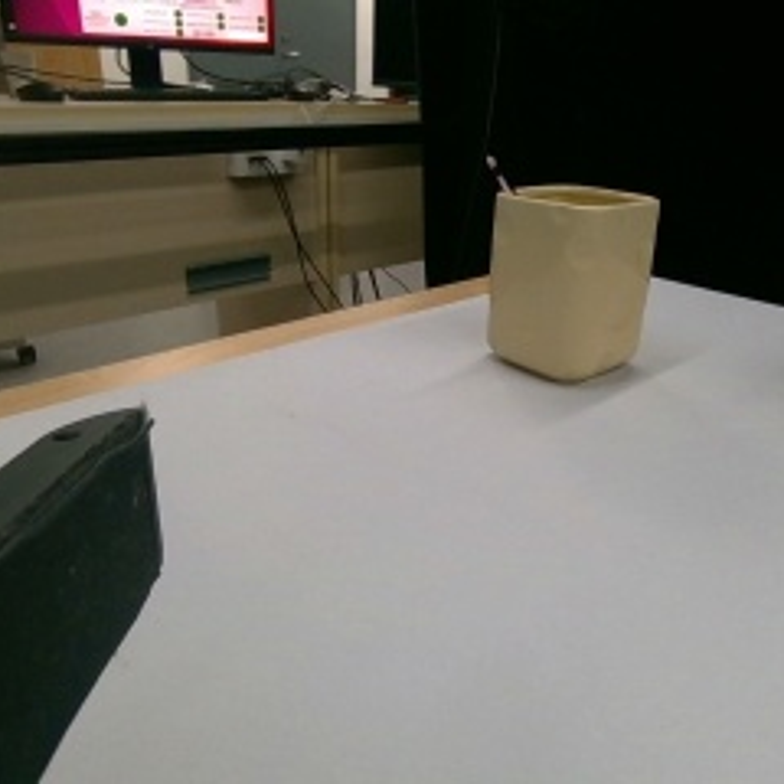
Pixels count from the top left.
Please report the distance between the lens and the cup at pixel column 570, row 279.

Around 41.3 centimeters

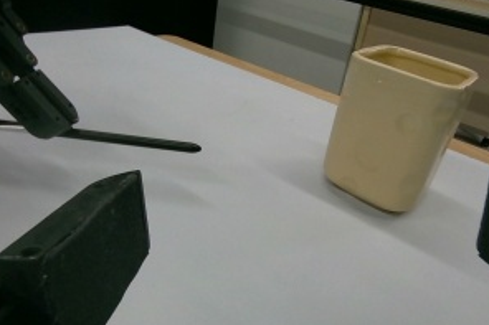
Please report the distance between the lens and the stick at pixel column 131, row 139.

Around 26.0 centimeters

